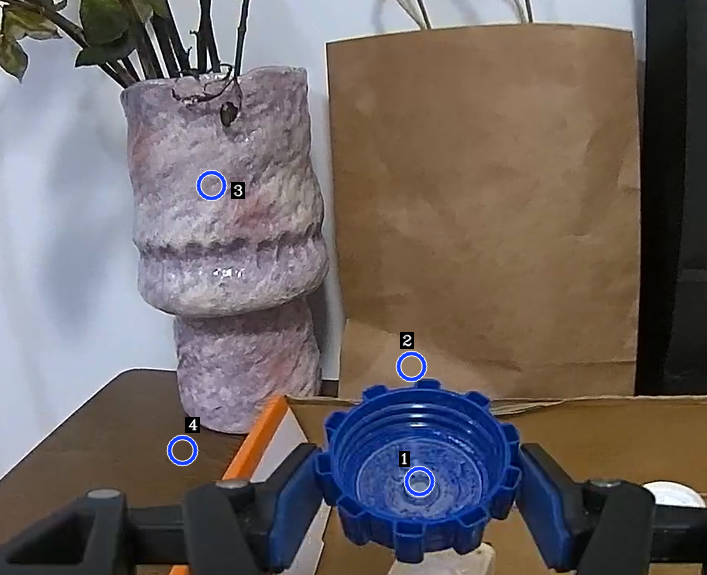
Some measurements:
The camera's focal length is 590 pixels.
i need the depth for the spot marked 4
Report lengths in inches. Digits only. 16
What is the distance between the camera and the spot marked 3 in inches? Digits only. 14
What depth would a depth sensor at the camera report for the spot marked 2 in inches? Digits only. 16
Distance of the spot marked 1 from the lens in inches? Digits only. 6
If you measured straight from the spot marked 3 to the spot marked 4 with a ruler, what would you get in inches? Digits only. 7
